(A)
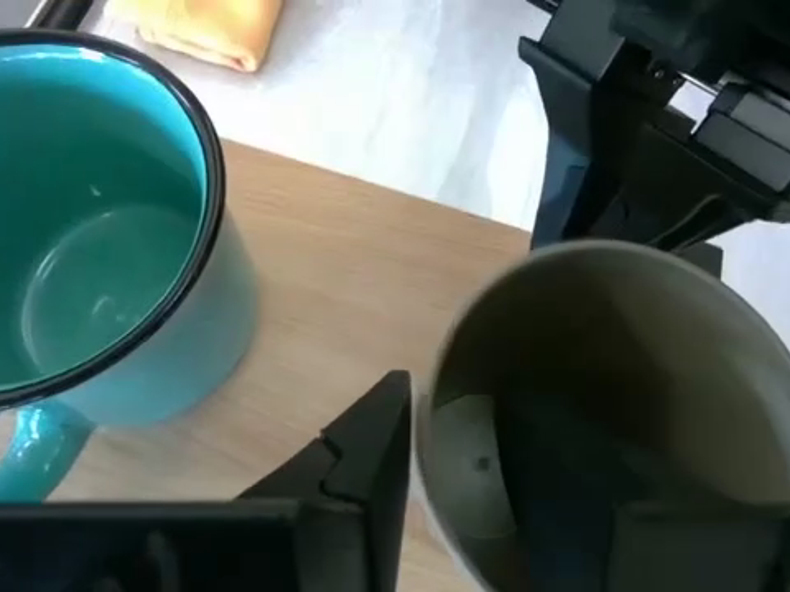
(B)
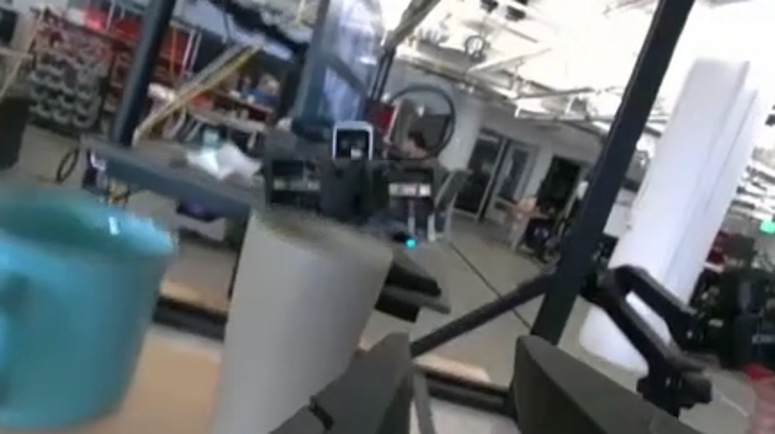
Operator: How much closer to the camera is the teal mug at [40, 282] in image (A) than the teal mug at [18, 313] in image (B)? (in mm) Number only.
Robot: 44
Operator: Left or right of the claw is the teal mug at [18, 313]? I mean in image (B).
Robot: left
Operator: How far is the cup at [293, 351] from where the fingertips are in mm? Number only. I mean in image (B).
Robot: 202
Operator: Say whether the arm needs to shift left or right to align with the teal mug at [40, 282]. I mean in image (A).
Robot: left
